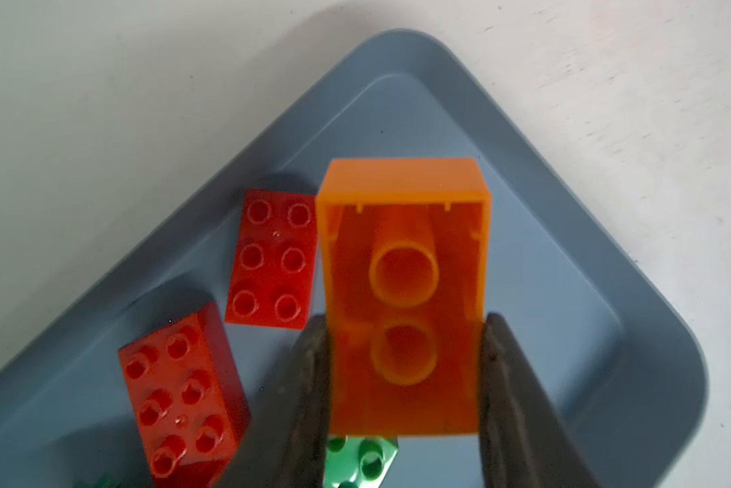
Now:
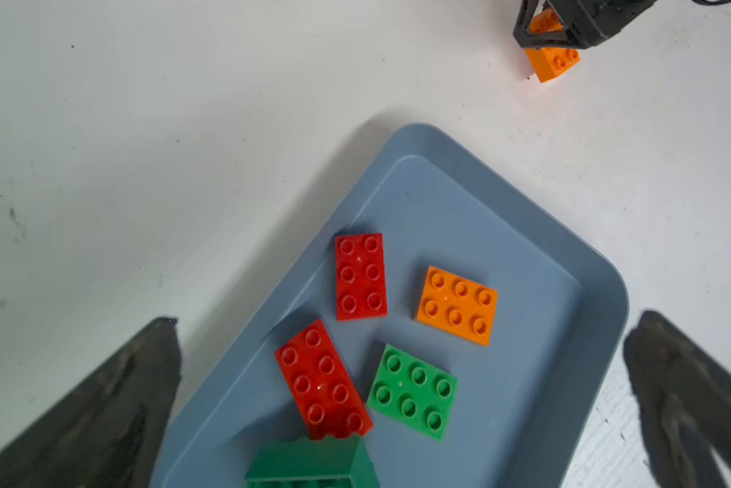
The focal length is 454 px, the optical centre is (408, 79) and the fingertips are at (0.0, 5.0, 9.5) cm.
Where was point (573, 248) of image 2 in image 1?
[620, 273]
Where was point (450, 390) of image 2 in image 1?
[382, 466]
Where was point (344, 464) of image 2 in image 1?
out of view
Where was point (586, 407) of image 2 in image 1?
out of view
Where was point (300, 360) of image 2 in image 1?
[152, 375]
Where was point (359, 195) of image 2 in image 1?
[300, 124]
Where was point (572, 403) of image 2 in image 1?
out of view
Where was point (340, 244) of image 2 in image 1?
[250, 204]
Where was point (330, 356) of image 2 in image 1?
[199, 379]
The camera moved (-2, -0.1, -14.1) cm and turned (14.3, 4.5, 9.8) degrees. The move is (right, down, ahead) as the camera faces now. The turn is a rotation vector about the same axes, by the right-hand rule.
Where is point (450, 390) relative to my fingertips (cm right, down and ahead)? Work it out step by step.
Same point in image 1: (382, 466)
Lens distortion: small
Corrected for the turn = (382, 466) rotated by (-14.3, -4.5, -9.8) degrees = (432, 724)
Shift in y = 724 - 390 = 334 px
Pixels from centre = 724 - 79 = 645 px
Depth = (focal length * move down - pixels from centre * move ahead) / shift = (454 * (-0.1) - 645 * (-14.1)) / 334 = (-45.4 - (-9094.5)) / 334 = 9049.1 / 334 = 27.1 cm
Right of the camera ~ 2.5 cm
Down from the camera ~ 17.4 cm
Offset = (right, down, depth) - fingertips = (2.5, 17.4, 27.1) - (0.0, 5.0, 9.5) = (2.5, 12.4, 17.6) cm
Between the fingers? no
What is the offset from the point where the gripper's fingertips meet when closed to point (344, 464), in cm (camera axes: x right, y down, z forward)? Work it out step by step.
Same point in image 1: out of view, so can't triangulate
Estimated depth ~ 22.6 cm
Right of the camera ~ -3.2 cm
Down from the camera ~ 18.0 cm
Offset = (right, down, depth) - fingertips = (-3.2, 18.0, 22.6) - (0.0, 5.0, 9.5) = (-3.2, 13.0, 13.1) cm
Between the fingers? no
